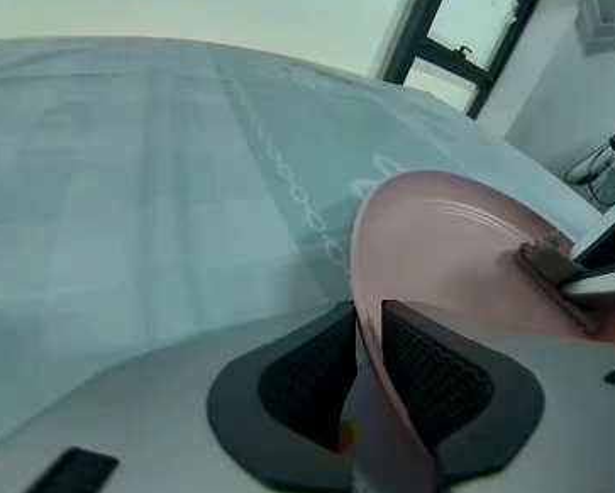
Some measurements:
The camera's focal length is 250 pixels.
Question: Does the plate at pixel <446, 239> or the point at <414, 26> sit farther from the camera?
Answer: The point at <414, 26>.

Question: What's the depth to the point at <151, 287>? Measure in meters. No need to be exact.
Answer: 0.12 m.

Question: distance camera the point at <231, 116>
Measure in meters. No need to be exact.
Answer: 0.24 m.

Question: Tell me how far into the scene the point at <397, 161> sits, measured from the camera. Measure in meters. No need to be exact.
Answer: 0.26 m.

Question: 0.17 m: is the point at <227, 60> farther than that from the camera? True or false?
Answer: True.

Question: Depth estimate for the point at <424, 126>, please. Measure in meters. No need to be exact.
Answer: 0.40 m.

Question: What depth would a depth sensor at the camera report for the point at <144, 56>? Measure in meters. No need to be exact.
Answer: 0.30 m.

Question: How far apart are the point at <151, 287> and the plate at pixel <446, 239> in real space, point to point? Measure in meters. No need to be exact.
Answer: 0.18 m.

